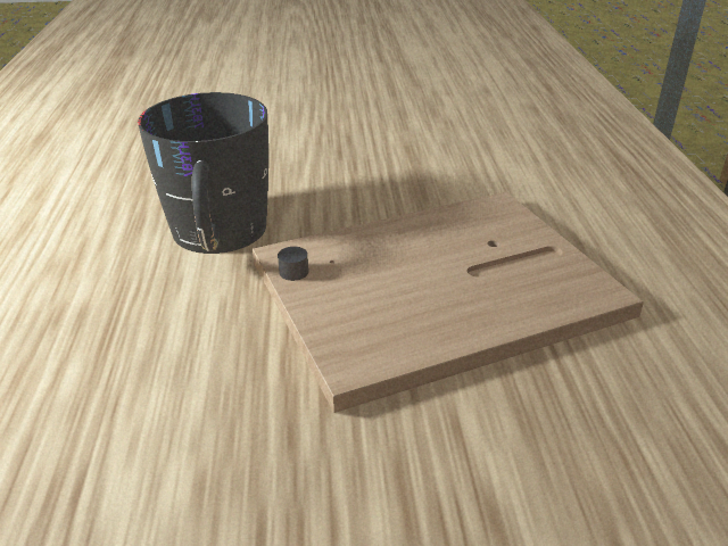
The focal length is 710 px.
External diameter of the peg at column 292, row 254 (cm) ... 2.0
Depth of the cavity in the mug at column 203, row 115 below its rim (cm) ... 8.5
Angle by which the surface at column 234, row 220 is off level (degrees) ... 83
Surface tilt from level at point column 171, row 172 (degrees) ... 86
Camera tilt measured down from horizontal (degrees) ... 35
